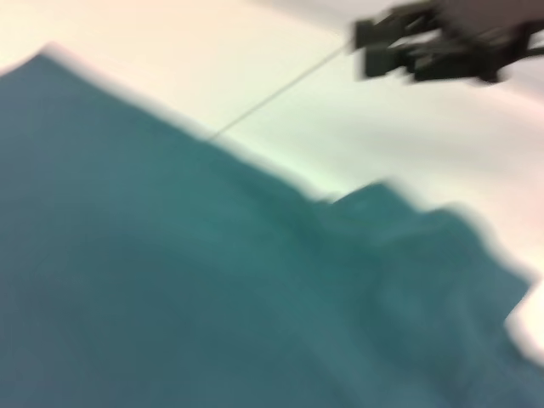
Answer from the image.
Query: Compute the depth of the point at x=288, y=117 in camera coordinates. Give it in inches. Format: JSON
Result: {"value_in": 26}
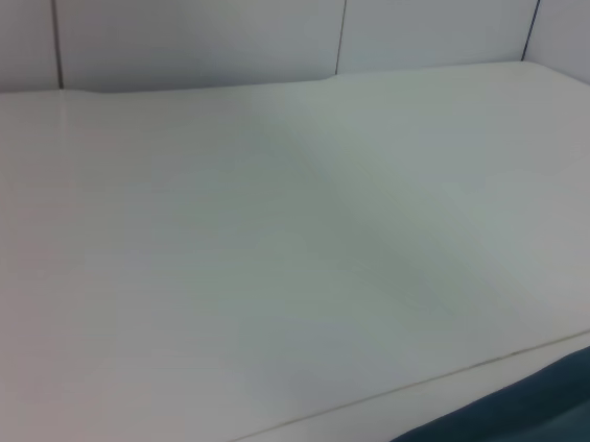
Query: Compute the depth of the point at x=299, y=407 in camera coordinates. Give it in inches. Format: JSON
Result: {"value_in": 15}
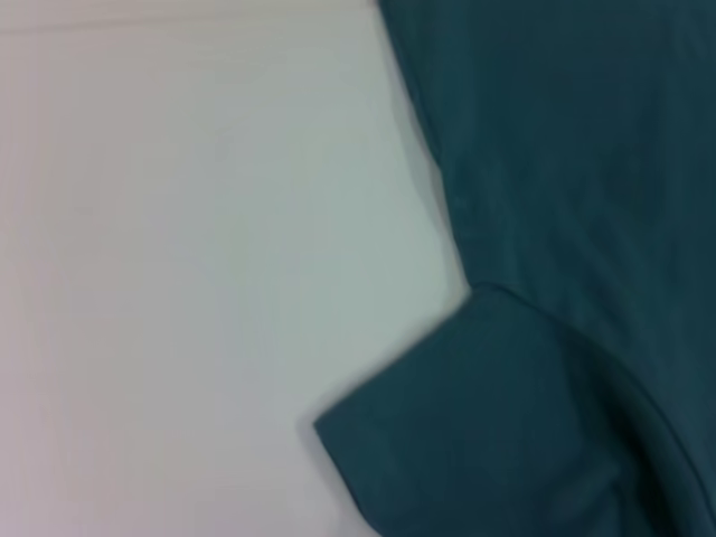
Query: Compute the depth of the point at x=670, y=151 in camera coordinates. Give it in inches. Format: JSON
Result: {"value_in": 11}
